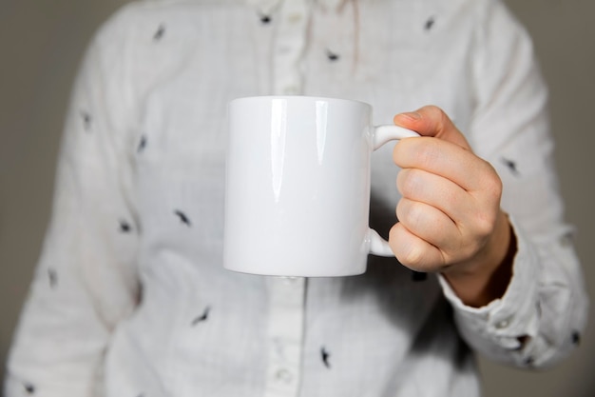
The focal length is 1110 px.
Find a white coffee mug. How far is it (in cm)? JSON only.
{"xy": [301, 186], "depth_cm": 61.4}
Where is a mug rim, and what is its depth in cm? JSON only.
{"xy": [297, 97], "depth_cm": 60.7}
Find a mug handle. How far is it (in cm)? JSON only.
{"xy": [376, 144], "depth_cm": 63.7}
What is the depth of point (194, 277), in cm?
82.0
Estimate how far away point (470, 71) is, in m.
0.822
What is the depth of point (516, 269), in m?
0.703
